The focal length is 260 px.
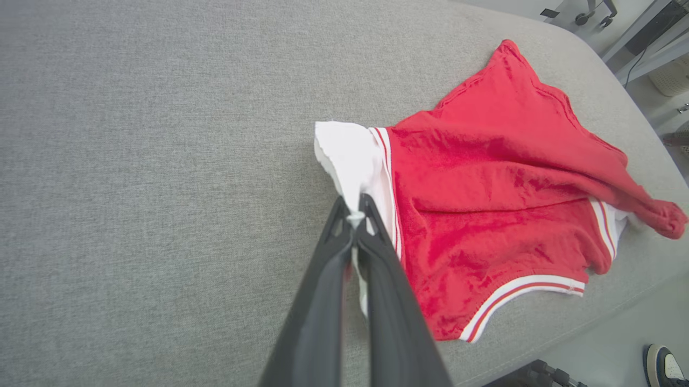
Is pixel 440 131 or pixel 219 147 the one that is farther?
pixel 440 131

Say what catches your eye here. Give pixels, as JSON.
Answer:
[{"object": "shoe", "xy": [665, 367]}]

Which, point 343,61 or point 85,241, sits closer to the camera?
point 85,241

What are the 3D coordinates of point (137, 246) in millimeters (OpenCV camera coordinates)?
(-131, 40, 163)

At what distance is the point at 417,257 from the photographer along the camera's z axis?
0.199 meters

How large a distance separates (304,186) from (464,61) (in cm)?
27.0

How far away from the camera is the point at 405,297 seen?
6.4cm

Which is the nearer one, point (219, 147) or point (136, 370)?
point (136, 370)

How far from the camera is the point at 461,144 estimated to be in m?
0.238

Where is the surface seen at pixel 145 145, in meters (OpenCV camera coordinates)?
(-0.142, -0.028, 0.184)

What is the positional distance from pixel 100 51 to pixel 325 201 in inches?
8.65

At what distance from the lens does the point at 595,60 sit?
0.487 m

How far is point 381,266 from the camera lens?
0.071 metres

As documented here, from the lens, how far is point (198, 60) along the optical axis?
0.222 metres

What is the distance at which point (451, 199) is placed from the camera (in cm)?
22.1

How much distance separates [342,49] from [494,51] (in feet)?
0.713

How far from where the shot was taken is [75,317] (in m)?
0.143

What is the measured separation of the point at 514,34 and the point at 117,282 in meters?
0.577
